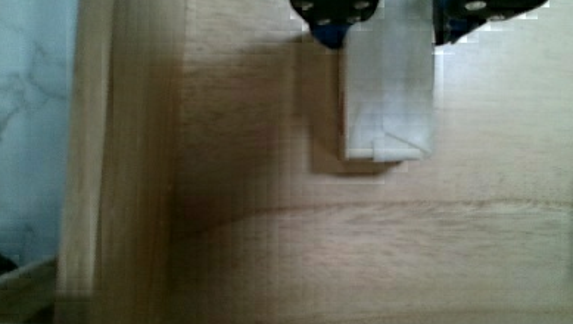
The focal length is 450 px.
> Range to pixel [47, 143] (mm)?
215 millimetres
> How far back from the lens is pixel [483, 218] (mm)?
195 millimetres
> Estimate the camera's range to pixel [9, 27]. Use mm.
213 millimetres
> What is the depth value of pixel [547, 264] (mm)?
196 millimetres
